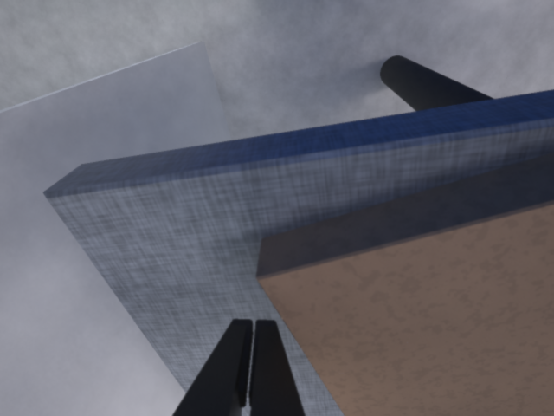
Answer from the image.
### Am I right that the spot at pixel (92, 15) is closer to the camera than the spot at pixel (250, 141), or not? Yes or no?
No.

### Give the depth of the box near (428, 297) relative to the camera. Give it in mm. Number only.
104

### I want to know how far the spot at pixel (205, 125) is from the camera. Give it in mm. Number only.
848

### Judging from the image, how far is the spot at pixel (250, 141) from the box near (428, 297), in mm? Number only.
89

